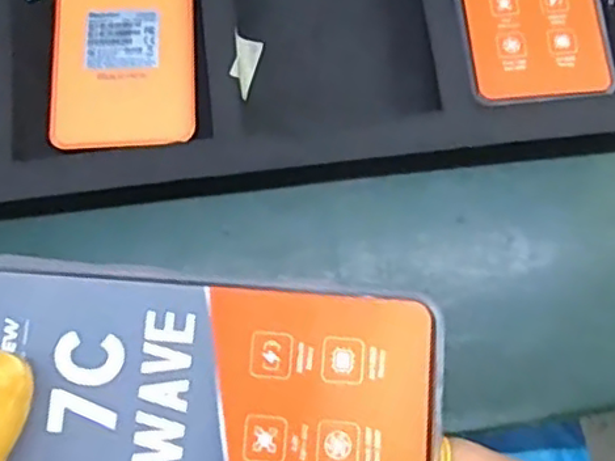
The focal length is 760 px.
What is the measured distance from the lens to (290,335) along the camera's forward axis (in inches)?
10.50

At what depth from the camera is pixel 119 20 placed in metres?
0.398

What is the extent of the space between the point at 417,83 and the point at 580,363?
162 mm

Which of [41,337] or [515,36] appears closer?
[41,337]

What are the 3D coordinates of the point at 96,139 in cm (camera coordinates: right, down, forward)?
(-11.0, -4.8, 38.7)

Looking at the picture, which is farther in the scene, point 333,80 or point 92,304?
point 333,80

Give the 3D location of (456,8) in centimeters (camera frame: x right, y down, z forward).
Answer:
(8.1, -12.1, 40.1)

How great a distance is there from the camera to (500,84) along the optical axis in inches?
15.48

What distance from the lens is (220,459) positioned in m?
0.264

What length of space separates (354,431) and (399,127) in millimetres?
173

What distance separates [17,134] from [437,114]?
215 mm

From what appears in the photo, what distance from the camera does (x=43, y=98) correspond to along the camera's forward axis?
390mm

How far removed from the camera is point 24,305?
0.879 ft

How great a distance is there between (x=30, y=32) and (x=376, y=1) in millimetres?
191

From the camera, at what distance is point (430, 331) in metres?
0.267

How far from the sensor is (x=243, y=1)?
1.360 ft

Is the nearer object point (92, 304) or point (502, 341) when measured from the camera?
point (92, 304)

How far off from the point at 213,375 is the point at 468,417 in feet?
0.527

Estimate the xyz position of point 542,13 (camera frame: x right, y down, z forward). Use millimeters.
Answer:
(128, -118, 402)

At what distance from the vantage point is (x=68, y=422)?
0.266 meters

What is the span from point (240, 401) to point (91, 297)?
6.3 cm
